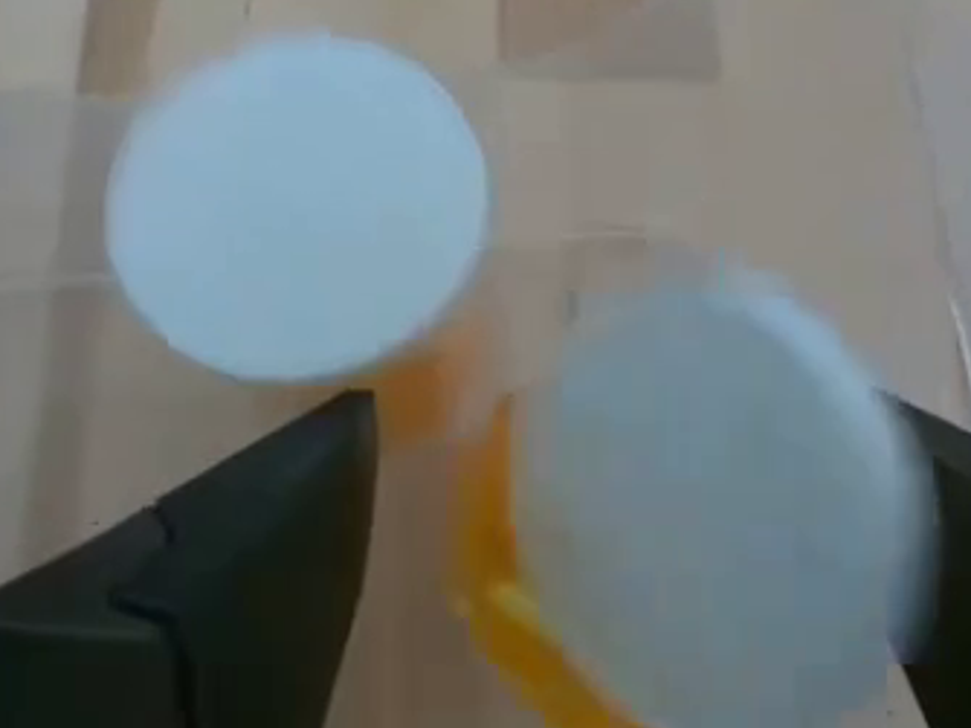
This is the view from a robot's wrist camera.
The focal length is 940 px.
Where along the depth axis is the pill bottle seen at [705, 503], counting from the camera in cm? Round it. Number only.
9
